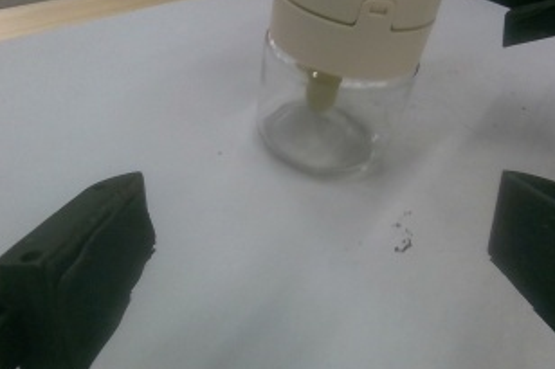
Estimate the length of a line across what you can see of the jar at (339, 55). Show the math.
Physical span: about 7.6 cm
Opposite edges: (265, 42), (415, 69)
Span in the image = sqrt((415 - 265)^2 + (69 - 42)^2) = 152 px
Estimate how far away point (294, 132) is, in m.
0.212
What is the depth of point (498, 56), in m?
0.384
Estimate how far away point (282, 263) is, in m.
0.183
